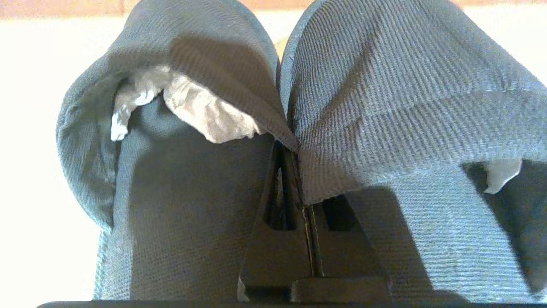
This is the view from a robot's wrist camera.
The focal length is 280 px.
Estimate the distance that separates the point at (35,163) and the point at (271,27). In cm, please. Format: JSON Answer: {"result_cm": 29.7}
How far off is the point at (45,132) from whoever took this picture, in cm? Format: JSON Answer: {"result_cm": 29.5}
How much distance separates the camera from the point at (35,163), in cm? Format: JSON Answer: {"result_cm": 29.6}
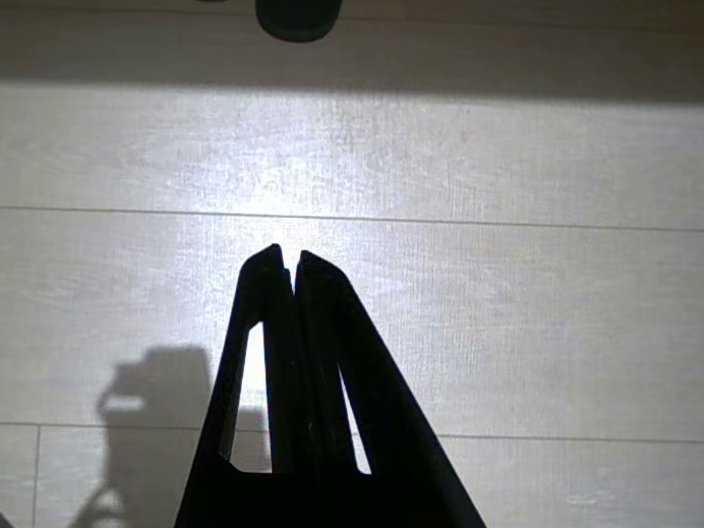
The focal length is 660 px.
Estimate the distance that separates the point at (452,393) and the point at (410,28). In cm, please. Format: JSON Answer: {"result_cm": 34.6}
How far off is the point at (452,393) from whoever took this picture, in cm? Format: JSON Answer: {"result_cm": 61.0}
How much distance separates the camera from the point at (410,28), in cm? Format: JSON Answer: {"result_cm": 65.4}
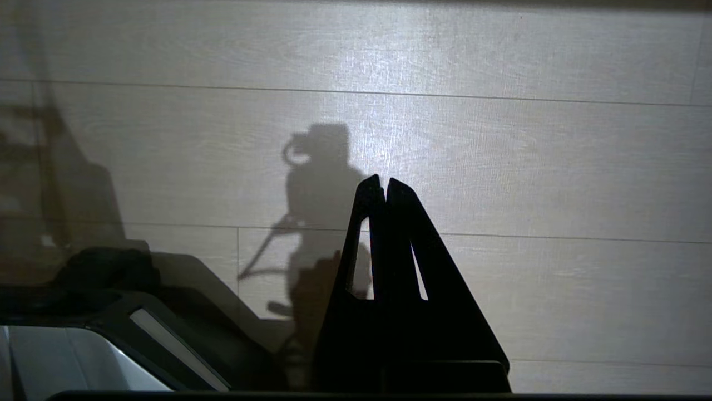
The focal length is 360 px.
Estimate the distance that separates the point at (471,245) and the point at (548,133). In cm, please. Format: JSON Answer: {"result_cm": 19.1}
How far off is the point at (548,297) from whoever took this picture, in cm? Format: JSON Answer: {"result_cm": 53.7}
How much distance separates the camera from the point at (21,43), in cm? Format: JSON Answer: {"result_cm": 48.4}
